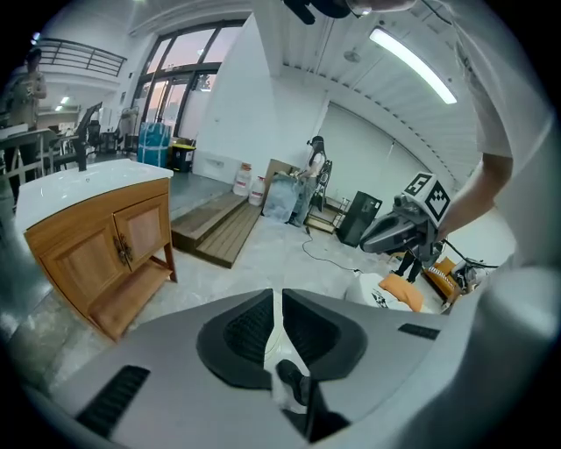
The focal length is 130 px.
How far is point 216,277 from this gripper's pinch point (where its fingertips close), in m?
1.05

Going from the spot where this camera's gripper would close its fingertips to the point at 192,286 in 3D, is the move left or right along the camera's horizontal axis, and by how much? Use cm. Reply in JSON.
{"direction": "left", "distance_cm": 62.6}

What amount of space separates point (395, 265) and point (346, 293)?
97.62 inches

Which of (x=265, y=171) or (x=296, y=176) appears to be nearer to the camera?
(x=296, y=176)

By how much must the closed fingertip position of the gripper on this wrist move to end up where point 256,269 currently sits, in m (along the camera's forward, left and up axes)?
(1.089, 0.205, -0.357)

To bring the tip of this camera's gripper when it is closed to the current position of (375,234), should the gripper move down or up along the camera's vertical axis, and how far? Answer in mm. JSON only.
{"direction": "up", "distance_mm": 37}

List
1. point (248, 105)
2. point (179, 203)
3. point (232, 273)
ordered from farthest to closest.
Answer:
1. point (248, 105)
2. point (179, 203)
3. point (232, 273)

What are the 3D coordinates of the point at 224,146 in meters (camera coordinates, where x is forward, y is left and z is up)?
(2.289, 1.042, 1.581)

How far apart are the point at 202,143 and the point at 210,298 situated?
2.87m

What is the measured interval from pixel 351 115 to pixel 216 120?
2762 millimetres

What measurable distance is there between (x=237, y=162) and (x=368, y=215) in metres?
2.68

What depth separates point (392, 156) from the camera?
2.27 m

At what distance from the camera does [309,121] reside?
6.855 feet

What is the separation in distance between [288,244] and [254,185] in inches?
48.68

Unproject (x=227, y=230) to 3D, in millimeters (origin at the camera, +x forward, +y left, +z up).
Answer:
(1420, 557, -45)

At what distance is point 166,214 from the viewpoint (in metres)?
0.53

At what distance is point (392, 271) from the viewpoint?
6.623 ft

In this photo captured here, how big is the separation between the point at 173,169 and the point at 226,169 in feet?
3.77

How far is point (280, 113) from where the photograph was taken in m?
2.04

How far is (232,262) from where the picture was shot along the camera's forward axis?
1.07 metres

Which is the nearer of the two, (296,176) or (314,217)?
(296,176)

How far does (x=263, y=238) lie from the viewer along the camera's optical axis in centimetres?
169.8

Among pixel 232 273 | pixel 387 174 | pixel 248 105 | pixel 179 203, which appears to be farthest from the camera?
pixel 387 174

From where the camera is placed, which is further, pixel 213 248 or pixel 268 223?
pixel 268 223

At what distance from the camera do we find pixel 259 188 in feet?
7.54

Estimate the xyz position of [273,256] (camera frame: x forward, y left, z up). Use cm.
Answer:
(145.1, 4.8, -34.1)

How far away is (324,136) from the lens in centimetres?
226.3
